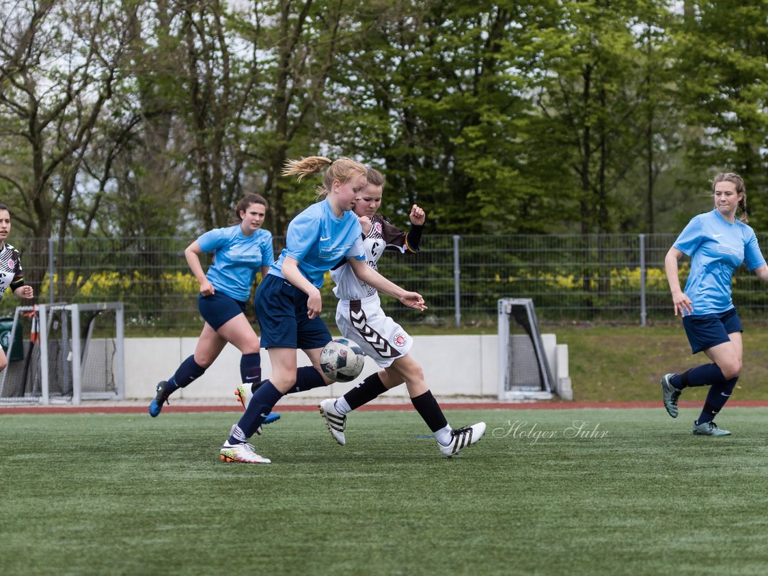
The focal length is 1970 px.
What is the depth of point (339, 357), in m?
11.617
